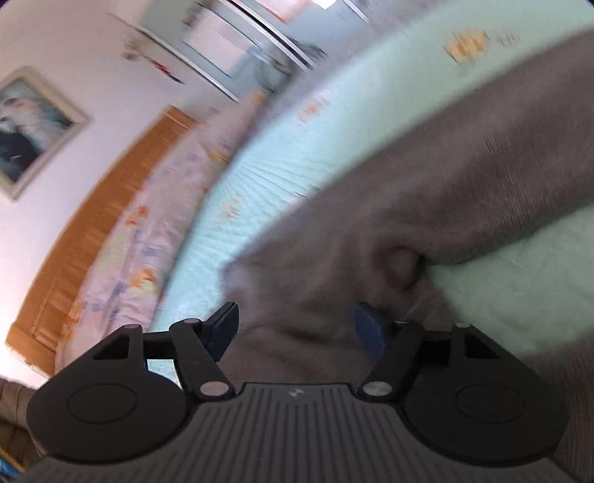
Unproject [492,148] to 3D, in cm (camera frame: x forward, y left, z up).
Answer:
(15.6, -14.2, 6.9)

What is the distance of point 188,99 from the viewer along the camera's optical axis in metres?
1.922

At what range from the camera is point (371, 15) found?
4.964ft

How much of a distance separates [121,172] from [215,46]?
1.491m

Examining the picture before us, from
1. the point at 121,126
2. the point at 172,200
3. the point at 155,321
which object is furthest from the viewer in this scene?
the point at 121,126

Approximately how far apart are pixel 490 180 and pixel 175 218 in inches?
33.01

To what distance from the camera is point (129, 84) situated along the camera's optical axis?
154.0 centimetres

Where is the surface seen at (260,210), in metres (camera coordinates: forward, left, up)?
(0.502, 0.068, 0.059)

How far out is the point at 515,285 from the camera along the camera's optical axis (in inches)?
4.55

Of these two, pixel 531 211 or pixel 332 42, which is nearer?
pixel 531 211

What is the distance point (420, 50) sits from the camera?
1.260 feet

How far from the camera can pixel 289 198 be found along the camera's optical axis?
0.432 meters

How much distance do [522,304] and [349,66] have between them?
0.767 meters

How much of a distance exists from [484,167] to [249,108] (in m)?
1.343

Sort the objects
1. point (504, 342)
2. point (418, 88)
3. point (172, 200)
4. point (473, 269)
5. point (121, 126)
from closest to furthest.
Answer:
point (504, 342) < point (473, 269) < point (418, 88) < point (172, 200) < point (121, 126)

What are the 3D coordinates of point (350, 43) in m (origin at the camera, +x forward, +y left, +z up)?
(0.941, -0.223, 0.846)

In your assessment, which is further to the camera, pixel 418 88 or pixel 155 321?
pixel 155 321

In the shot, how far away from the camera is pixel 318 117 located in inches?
22.63

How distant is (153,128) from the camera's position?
1459mm

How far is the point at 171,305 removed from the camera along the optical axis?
2.035ft

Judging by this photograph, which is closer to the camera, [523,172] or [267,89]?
[523,172]

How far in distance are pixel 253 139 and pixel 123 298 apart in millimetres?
810
